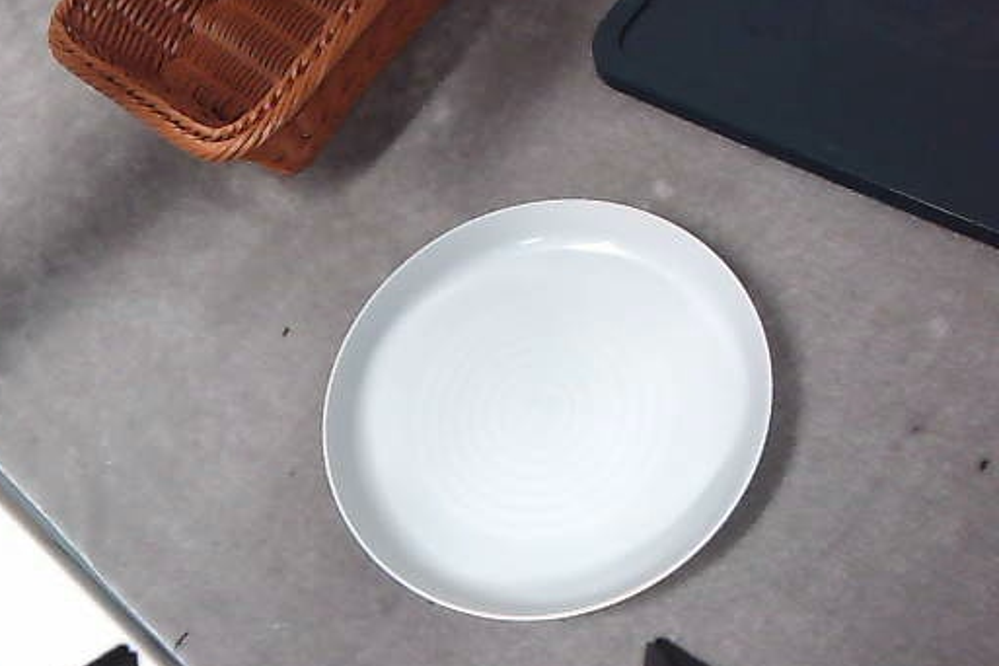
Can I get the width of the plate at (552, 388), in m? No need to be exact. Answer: Around 0.18 m
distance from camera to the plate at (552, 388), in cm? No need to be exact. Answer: Around 38 cm
